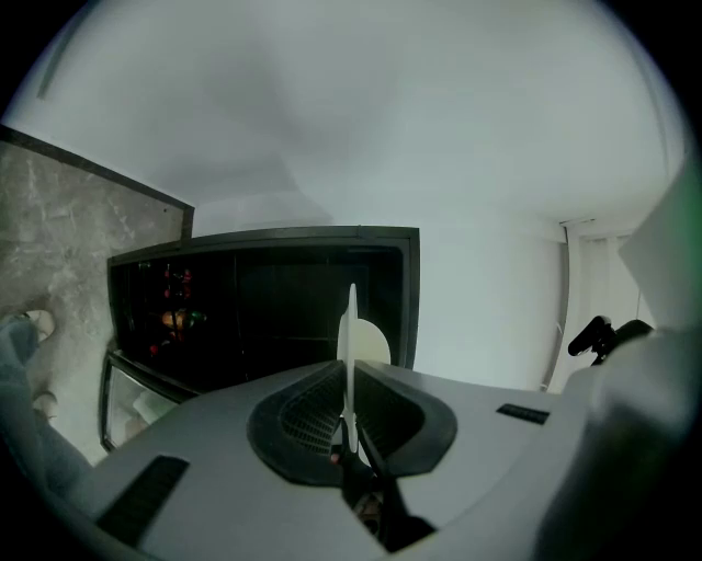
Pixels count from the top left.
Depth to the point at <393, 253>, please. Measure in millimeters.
Depth: 294 millimeters.
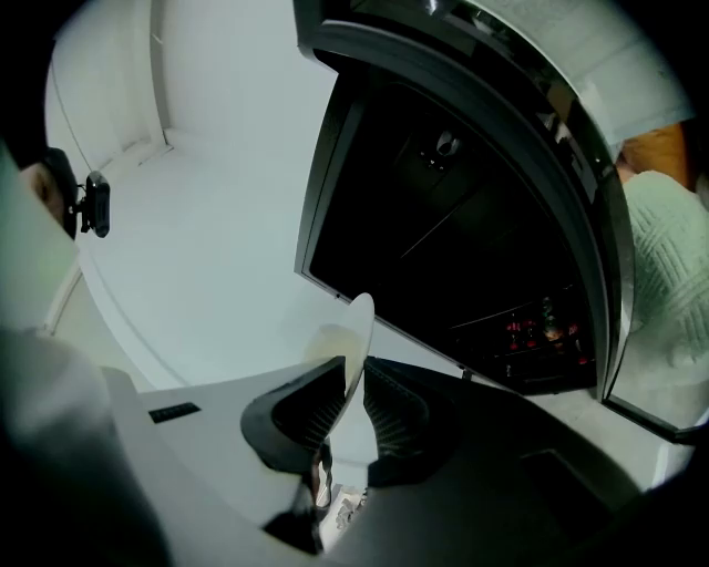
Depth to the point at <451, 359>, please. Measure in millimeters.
Depth: 357 millimeters.
